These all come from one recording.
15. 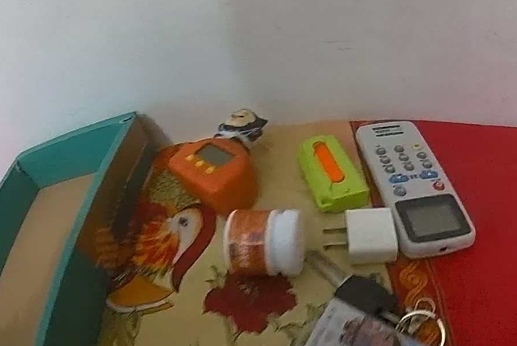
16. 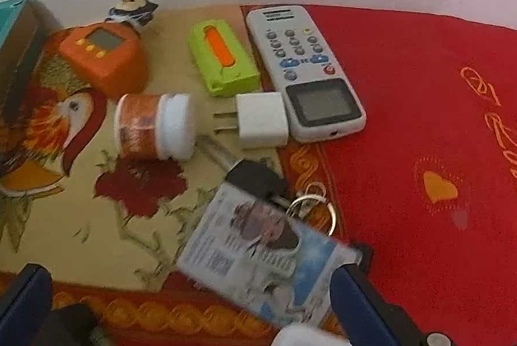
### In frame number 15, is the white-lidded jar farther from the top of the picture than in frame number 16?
Yes.

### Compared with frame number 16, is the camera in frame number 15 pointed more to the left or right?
Left.

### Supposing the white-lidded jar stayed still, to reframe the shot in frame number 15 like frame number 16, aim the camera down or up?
Down.

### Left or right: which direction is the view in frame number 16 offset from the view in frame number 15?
Right.

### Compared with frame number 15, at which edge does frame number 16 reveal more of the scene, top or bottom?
Bottom.

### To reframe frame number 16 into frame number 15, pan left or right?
Left.

